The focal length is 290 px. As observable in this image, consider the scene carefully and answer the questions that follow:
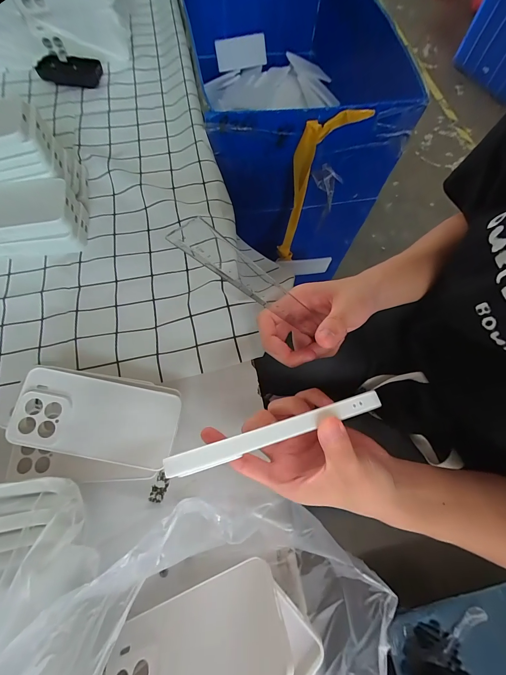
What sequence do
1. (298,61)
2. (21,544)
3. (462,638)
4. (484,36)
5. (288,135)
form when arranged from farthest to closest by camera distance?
(484,36)
(298,61)
(462,638)
(288,135)
(21,544)

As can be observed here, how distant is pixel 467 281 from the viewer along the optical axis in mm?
277

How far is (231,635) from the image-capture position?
22.0 cm

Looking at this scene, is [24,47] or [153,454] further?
[24,47]

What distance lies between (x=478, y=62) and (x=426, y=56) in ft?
1.104

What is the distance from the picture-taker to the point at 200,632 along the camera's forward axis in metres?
0.229

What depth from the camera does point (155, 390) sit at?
30.4cm

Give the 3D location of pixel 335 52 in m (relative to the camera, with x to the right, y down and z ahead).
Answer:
(0.255, -0.878, 0.892)

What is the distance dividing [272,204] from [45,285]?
477 mm

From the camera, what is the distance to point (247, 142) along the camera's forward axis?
0.507 m

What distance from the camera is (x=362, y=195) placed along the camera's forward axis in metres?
0.671

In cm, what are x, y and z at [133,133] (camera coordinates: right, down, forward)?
(-20.6, -35.3, 50.1)

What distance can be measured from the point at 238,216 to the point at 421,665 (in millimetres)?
1114

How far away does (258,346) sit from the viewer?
35.3cm

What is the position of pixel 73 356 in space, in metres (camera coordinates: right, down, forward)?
(-0.214, 0.023, 0.346)

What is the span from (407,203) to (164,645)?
5.168 feet

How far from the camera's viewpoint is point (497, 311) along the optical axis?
9.76 inches

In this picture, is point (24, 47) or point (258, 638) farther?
point (24, 47)

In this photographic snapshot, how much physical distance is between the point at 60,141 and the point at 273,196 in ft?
1.307

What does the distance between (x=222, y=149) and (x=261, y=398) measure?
17.63 inches

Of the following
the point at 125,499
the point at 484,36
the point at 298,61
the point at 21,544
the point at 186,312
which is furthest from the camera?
the point at 484,36

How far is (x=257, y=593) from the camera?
0.756ft

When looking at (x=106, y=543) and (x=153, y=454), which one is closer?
(x=106, y=543)
